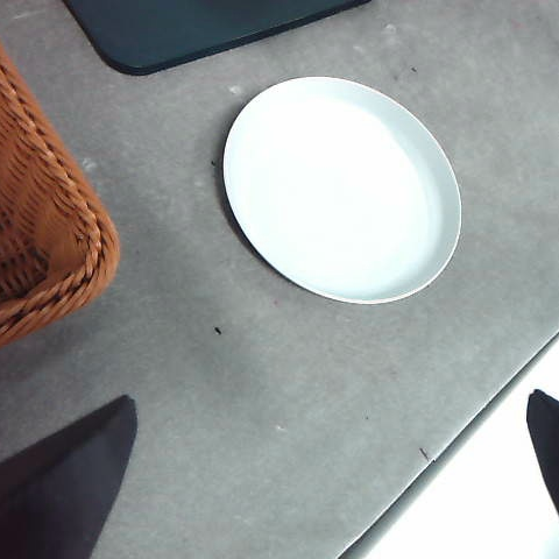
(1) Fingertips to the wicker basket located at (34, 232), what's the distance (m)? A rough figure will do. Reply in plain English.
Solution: The wicker basket located at (34, 232) lies roughly 0.26 m from the fingertips.
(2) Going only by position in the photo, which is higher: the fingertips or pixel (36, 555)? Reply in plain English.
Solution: The fingertips are higher in the photo.
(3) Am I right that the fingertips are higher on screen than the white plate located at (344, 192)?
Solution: No.
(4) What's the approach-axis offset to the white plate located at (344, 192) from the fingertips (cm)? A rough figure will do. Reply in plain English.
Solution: The gripper's remaining advance to be level with the white plate located at (344, 192) is 30 cm.
